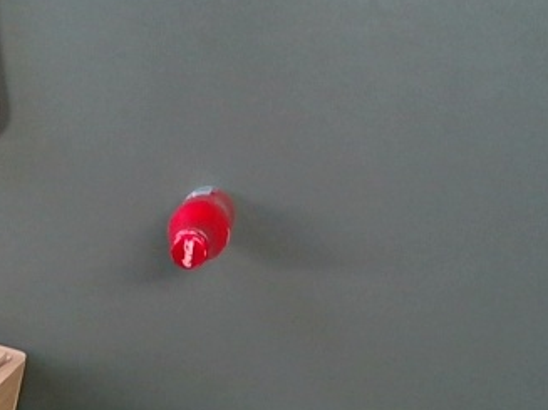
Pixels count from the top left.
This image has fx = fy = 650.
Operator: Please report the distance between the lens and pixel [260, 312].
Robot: The range from the camera to pixel [260, 312] is 665 millimeters.
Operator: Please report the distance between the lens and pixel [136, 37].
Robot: The range from the camera to pixel [136, 37] is 621 millimeters.
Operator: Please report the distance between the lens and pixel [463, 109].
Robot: The range from the camera to pixel [463, 109] is 648 millimeters.
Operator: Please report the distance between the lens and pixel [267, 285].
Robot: The range from the camera to pixel [267, 285] is 661 millimeters.
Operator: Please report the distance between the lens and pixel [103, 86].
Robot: The range from the camera to pixel [103, 86] is 625 millimeters.
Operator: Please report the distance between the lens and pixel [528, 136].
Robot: The range from the camera to pixel [528, 136] is 655 millimeters.
